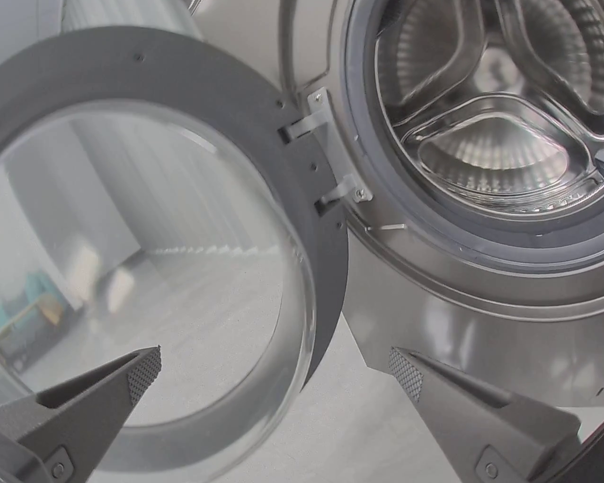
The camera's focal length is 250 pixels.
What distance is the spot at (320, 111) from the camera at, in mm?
Approximately 237 mm

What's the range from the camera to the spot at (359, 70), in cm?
Approximately 19.1 cm

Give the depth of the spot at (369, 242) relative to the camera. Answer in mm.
Approximately 299 mm

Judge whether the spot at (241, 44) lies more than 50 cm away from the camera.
No

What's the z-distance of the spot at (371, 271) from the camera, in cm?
Approximately 32.8 cm

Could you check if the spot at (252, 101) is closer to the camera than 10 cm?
No

